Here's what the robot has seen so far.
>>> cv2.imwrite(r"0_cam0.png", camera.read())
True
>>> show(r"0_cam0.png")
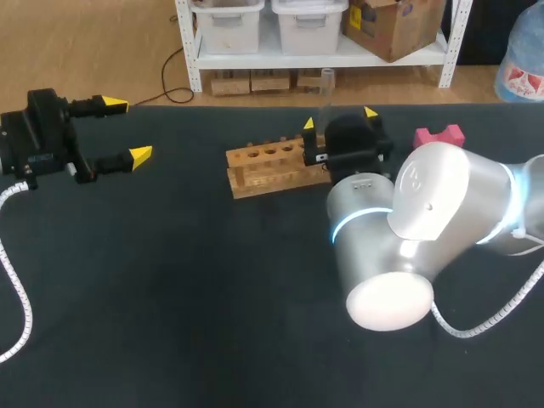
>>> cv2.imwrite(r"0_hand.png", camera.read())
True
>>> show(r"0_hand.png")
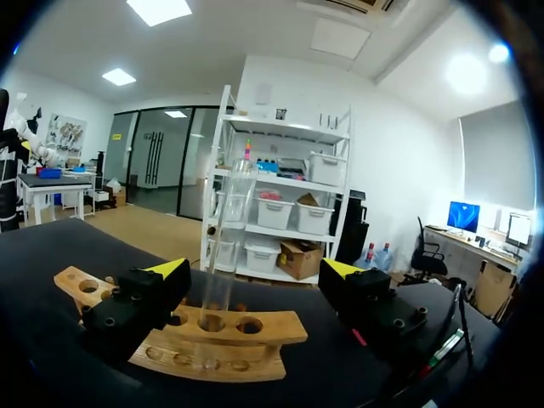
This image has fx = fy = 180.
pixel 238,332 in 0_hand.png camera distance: 0.11 meters
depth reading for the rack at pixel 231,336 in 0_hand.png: 0.10 meters
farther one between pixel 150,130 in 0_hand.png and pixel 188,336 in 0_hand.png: pixel 150,130 in 0_hand.png
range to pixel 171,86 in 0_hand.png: 2.75 meters
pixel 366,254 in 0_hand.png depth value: 1.49 meters
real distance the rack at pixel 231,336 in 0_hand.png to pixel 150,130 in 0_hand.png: 4.17 meters
